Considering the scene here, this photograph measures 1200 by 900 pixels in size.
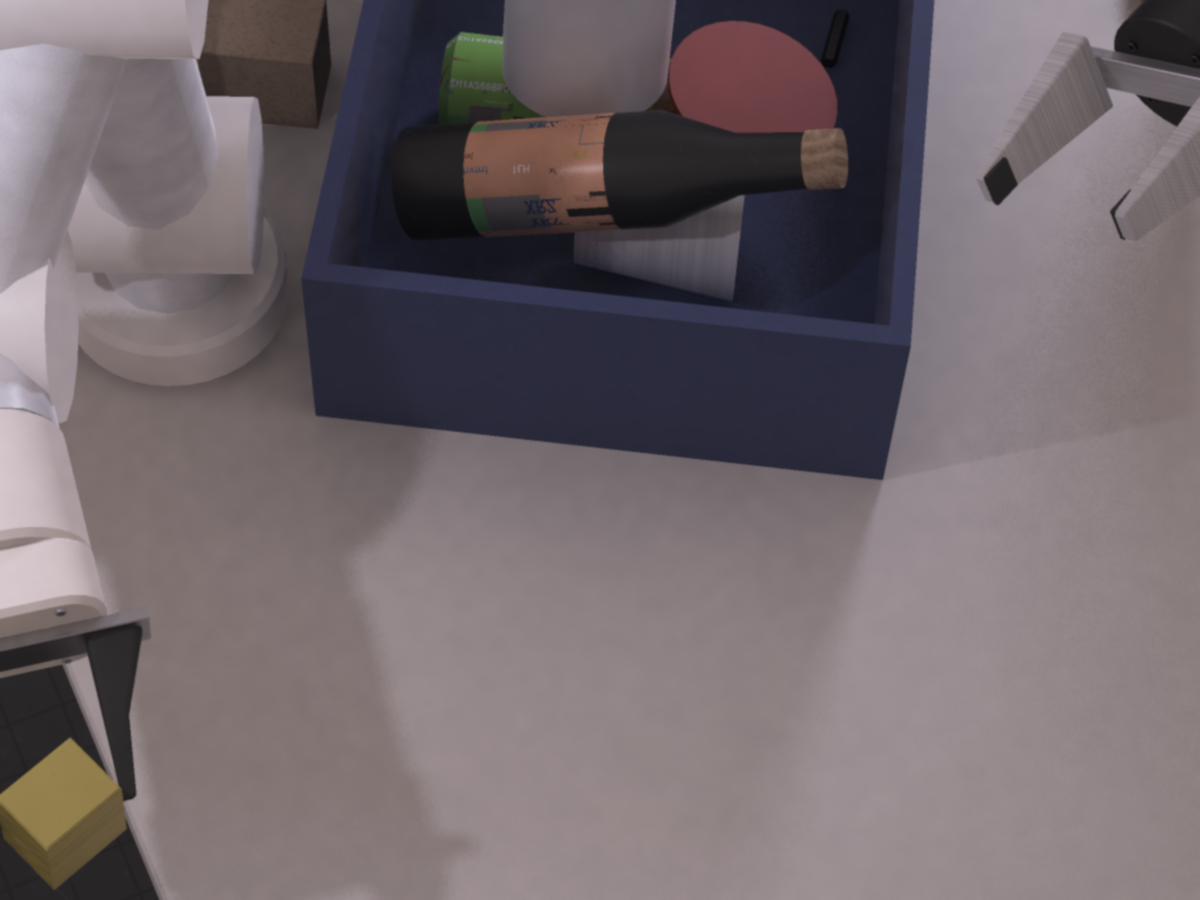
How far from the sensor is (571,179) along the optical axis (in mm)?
1393

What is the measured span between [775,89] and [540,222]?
166mm

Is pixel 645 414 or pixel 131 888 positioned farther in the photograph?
pixel 131 888

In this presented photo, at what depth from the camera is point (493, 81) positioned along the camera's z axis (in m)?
1.505

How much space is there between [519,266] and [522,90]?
105mm

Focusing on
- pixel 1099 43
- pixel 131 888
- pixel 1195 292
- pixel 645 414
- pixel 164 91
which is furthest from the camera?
pixel 131 888

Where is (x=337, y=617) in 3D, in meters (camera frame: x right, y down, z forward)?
(-0.132, 0.084, 1.383)

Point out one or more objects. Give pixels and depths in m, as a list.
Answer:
- coaster (750, 81): 1.486 m

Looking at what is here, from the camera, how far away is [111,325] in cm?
143.6

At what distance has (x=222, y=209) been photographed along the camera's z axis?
1.367m

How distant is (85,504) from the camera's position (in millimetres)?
1416

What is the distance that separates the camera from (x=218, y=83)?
1533mm

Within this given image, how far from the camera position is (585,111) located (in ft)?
4.722

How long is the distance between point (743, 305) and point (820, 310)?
42 mm

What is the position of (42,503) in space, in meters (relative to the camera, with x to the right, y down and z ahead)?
(-0.236, 0.023, 1.164)

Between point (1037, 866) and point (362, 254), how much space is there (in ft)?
1.583

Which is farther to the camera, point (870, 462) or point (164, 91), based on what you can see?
point (870, 462)

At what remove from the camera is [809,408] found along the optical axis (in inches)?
54.78
